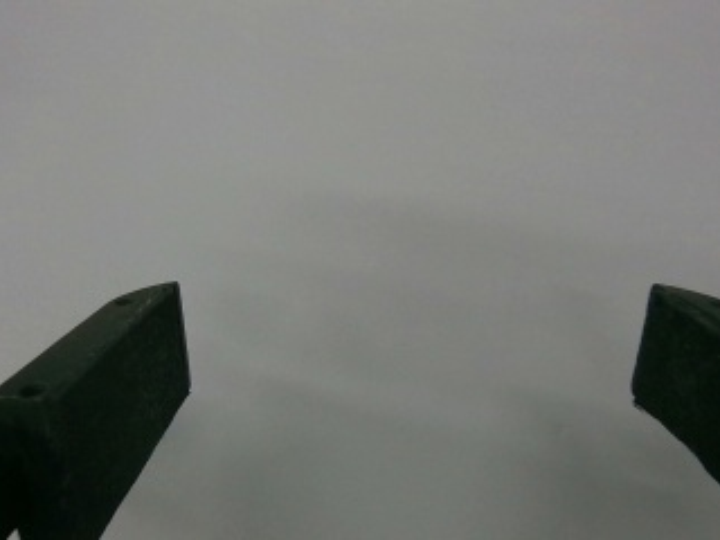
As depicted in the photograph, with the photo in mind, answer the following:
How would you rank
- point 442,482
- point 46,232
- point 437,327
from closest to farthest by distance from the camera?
1. point 442,482
2. point 437,327
3. point 46,232

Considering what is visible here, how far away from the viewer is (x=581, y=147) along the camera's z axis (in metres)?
0.168

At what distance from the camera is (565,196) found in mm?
153

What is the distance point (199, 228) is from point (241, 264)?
2.1cm

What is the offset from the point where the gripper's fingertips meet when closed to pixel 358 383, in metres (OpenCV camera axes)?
(-0.010, 0.020, 0.004)

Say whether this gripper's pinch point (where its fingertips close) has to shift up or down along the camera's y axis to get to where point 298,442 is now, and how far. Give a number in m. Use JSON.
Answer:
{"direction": "down", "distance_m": 0.031}

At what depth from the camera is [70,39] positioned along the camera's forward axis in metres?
0.218

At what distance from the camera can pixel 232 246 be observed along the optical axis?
0.468ft

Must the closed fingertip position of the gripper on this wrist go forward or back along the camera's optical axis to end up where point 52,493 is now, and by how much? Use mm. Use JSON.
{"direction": "back", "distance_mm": 57}

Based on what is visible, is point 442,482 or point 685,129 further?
point 685,129

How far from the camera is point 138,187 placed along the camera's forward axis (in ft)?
0.519

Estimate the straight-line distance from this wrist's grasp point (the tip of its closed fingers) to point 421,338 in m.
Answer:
0.016

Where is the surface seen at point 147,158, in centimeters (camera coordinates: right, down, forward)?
(-7.3, -3.8, 16.8)

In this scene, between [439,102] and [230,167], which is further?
[439,102]

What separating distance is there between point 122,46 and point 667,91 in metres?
0.227

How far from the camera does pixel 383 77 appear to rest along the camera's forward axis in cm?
19.6

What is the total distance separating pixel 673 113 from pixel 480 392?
140 millimetres

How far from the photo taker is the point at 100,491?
6.3 centimetres

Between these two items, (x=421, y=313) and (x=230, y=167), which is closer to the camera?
(x=421, y=313)

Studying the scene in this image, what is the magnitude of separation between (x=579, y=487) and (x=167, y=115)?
17.6 cm

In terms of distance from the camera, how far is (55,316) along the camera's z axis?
0.423 ft

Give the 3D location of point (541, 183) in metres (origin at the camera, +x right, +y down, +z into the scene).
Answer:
(0.059, -0.028, 0.157)

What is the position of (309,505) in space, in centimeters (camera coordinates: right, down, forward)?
(-1.0, 4.8, 10.0)

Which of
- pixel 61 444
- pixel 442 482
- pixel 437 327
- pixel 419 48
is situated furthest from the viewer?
pixel 419 48

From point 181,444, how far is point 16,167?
0.120 metres

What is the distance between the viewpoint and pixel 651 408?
8.9 cm
